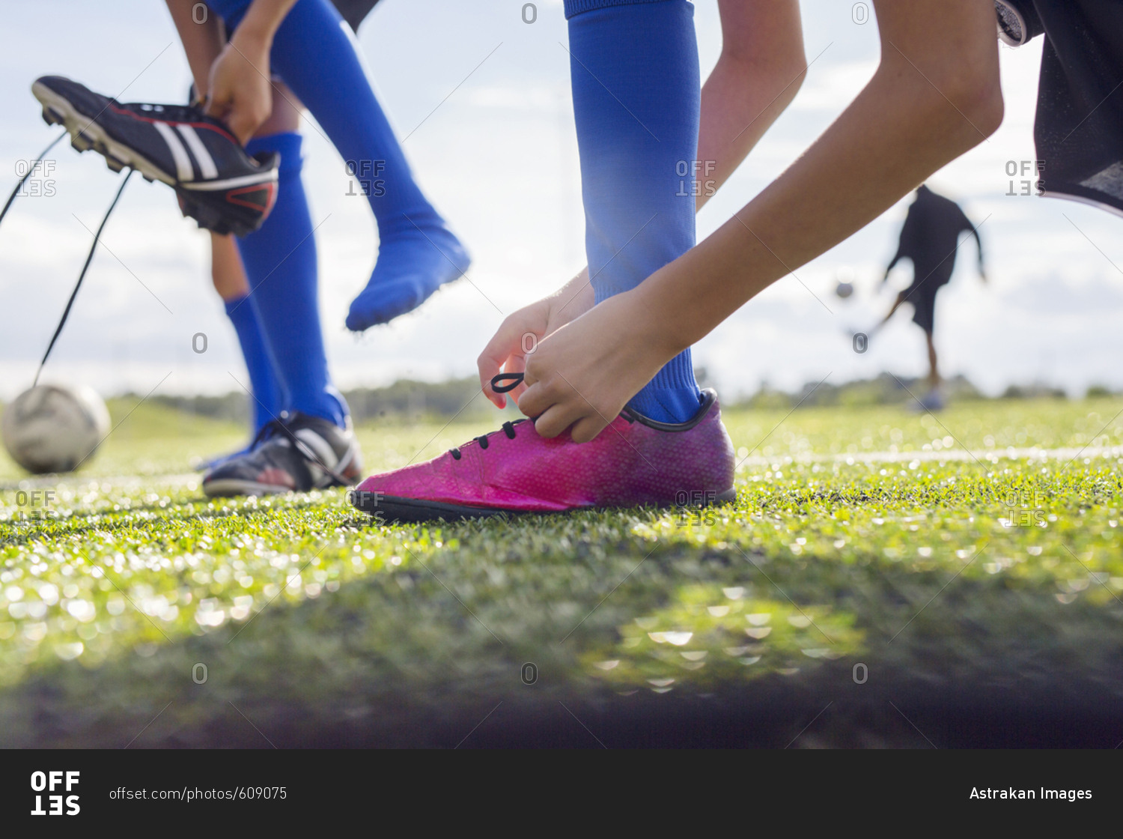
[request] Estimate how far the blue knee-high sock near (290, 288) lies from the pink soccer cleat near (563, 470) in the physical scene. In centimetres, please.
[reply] Approx. 47.2cm
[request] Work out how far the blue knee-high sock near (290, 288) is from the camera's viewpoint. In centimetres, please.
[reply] Approx. 95.8cm
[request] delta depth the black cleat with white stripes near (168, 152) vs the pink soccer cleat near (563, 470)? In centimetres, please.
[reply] Approx. 16.5cm
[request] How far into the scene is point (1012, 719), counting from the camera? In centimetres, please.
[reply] Approx. 38.5cm
